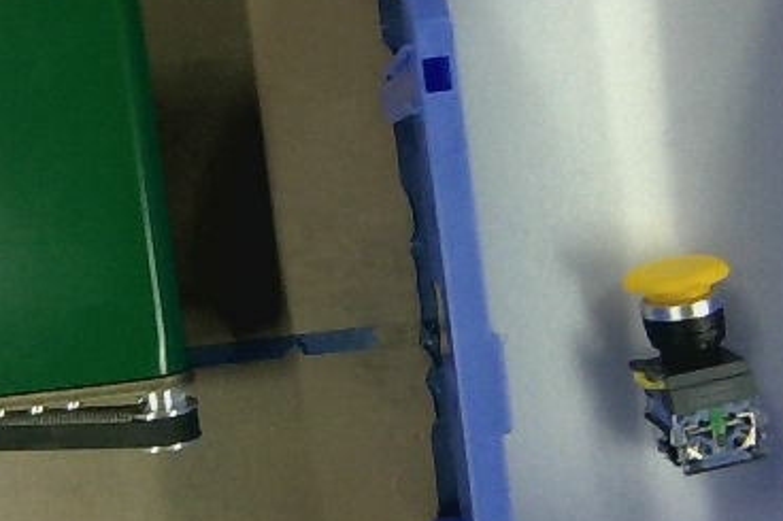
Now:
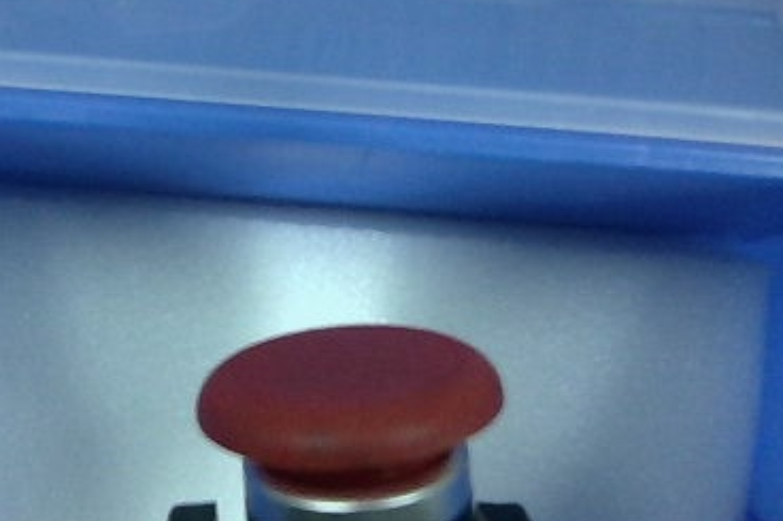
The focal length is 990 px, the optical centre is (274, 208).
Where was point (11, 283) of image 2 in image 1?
out of view
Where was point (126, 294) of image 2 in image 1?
out of view
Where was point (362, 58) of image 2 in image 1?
out of view
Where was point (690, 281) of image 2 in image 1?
out of view
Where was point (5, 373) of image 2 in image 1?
[467, 31]
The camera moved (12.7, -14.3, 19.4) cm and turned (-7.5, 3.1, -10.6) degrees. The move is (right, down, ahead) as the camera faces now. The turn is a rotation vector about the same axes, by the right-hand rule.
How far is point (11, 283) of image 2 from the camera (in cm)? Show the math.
Same point in image 1: out of view, so can't triangulate
Estimated depth ≈ 19.6 cm
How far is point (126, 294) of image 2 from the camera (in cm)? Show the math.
Same point in image 1: out of view, so can't triangulate
Estimated depth ≈ 19.7 cm
